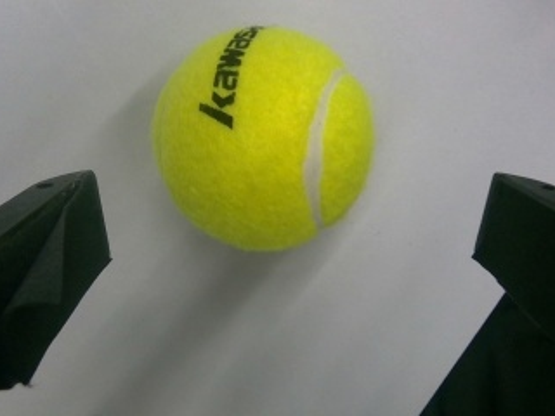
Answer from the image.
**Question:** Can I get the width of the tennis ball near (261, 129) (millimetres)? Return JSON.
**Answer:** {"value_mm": 58}

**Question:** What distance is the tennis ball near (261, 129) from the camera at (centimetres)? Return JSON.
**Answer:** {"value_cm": 8.8}

